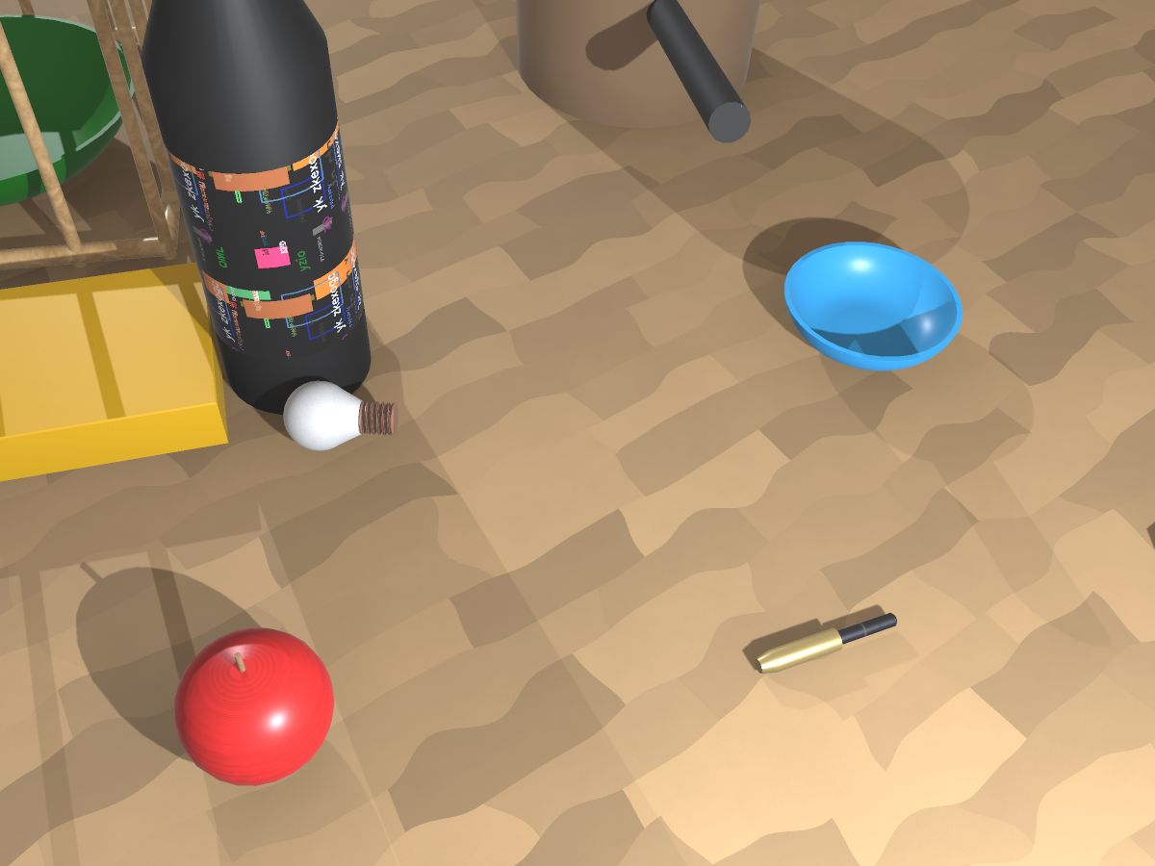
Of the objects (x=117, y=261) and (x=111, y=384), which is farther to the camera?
(x=117, y=261)

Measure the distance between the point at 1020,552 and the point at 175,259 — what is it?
0.489 metres

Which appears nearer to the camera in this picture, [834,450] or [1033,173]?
[834,450]

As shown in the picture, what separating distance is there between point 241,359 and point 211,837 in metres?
0.232

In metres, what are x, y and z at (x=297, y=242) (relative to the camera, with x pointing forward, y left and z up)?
(0.524, 0.126, 0.085)

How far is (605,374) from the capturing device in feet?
2.062

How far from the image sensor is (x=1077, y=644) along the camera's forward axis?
52.6cm

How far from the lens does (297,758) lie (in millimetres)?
447

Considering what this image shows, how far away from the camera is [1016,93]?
2.712ft

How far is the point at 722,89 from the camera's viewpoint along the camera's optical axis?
1.950 feet

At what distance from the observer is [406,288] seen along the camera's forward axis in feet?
2.196

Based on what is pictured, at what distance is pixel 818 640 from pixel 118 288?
0.400 metres

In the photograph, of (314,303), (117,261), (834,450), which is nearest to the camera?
(314,303)

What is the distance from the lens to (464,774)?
0.475m

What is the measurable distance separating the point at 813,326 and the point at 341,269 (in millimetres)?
263

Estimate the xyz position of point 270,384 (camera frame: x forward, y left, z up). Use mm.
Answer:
(585, 154, 24)

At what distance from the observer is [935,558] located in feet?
1.819

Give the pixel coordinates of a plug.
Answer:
[819,645]
